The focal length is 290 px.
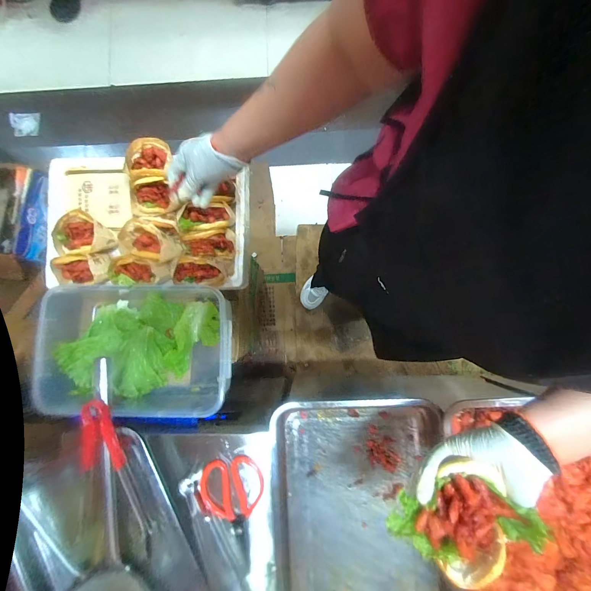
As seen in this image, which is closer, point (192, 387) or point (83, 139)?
point (192, 387)

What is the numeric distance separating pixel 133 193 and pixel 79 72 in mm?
1505

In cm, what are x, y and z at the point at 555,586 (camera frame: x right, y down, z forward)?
(42.1, 47.3, 47.0)

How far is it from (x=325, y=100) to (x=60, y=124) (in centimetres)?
173.6

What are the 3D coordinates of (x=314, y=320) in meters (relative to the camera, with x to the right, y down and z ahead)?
(0.091, 0.120, 1.392)

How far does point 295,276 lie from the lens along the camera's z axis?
1.386 meters

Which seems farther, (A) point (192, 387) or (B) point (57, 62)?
(B) point (57, 62)

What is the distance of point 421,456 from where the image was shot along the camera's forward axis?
19.99 inches

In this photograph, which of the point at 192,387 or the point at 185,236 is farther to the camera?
the point at 192,387

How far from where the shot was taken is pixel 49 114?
1412mm

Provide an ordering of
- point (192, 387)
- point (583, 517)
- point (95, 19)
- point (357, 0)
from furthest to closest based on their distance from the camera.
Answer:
point (95, 19) > point (192, 387) > point (583, 517) > point (357, 0)

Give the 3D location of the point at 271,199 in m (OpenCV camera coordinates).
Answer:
(-0.115, -0.461, 1.396)

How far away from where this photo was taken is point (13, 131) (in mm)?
1418

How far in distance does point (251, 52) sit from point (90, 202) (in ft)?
4.812

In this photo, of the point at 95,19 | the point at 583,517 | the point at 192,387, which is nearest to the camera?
the point at 583,517

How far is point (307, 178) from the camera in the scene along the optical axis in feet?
4.642

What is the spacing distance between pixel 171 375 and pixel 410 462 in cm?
52.5

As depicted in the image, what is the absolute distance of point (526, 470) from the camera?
0.308 m

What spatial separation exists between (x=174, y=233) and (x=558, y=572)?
0.939m

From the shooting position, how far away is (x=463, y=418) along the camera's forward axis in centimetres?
49.9

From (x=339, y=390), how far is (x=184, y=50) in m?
1.918

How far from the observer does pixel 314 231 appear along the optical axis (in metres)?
1.389

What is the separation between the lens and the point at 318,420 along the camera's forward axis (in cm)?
52.3
